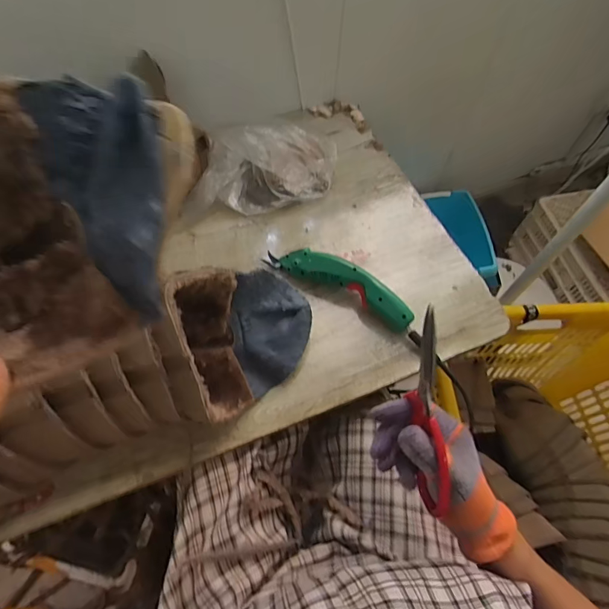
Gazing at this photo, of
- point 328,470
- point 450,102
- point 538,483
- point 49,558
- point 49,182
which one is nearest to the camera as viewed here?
point 49,182

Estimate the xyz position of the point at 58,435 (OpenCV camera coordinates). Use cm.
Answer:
(-25.9, 13.8, 41.7)

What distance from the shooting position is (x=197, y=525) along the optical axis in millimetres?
464

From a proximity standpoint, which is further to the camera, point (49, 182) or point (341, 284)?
point (341, 284)

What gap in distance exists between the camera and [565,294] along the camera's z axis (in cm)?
113.1

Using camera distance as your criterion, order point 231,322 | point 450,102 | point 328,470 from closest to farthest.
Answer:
point 231,322, point 328,470, point 450,102

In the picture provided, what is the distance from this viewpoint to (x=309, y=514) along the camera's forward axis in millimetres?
569

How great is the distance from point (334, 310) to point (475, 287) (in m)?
0.23

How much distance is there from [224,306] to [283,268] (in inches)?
6.73

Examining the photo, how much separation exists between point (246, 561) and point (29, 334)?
13.65 inches

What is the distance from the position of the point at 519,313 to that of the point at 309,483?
20.86 inches

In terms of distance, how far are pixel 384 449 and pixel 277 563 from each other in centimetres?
23.1

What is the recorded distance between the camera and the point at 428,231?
683 millimetres

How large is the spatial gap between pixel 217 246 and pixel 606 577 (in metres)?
0.97

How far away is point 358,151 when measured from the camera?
2.596ft

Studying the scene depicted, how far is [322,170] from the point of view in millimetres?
712

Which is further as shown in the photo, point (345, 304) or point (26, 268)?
point (345, 304)

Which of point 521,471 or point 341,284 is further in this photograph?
point 521,471

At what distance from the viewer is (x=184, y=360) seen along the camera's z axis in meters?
0.42

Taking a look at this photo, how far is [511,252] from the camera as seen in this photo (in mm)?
1307

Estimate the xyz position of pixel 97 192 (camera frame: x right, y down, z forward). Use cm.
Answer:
(-14.0, -7.5, 26.6)

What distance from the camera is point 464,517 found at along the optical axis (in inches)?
13.09

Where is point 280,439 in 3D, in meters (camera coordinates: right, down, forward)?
(-0.034, 0.188, 0.552)
